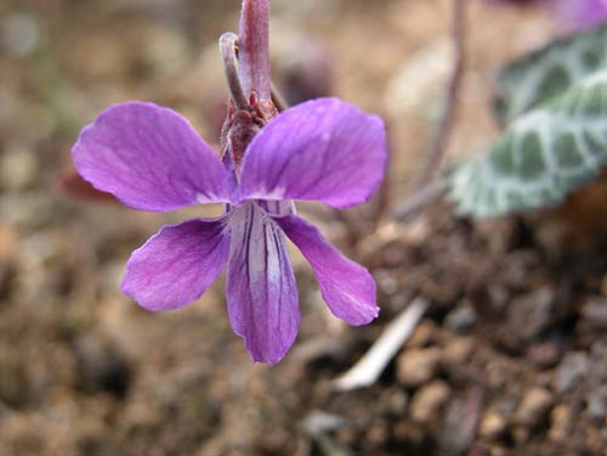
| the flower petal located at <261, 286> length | 1 centimeter |
